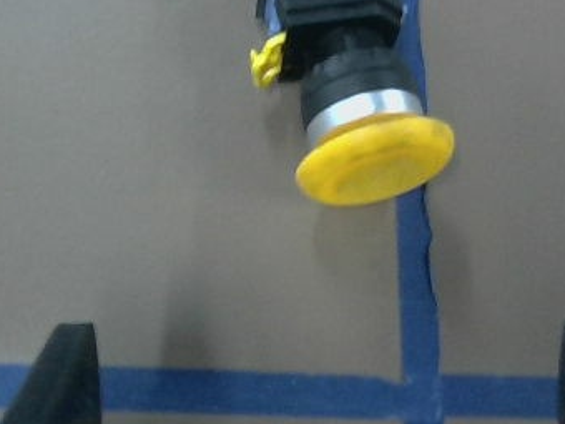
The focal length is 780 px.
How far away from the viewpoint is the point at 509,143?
0.702 feet

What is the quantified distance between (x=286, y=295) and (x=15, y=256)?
6.6cm

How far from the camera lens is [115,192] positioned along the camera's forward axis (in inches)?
7.72

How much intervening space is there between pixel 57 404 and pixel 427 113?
5.21 inches

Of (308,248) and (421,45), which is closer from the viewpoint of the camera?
(308,248)

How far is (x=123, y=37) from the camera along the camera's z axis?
0.210m

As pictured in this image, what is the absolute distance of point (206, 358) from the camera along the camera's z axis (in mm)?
186

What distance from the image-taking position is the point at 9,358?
0.592 feet

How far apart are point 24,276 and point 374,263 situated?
0.282 ft

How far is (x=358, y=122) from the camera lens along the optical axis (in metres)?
0.176

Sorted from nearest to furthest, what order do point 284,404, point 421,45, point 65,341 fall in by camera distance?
point 65,341
point 284,404
point 421,45

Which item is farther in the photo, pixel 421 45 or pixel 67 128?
pixel 421 45

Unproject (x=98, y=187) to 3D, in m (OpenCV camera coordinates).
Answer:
(-0.046, -0.006, 0.196)

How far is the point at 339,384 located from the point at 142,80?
94mm

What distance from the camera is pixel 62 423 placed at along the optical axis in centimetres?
12.4

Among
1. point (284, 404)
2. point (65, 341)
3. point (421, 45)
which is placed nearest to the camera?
point (65, 341)

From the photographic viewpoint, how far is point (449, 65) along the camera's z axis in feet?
0.720

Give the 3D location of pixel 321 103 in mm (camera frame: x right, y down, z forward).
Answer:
(9, -25, 181)

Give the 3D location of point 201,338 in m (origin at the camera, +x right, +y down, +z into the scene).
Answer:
(-0.019, 0.030, 0.187)

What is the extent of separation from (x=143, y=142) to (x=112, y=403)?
6.5 centimetres

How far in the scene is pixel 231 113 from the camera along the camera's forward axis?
8.15 inches

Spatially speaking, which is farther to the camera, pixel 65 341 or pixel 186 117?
pixel 186 117

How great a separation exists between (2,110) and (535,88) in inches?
5.76
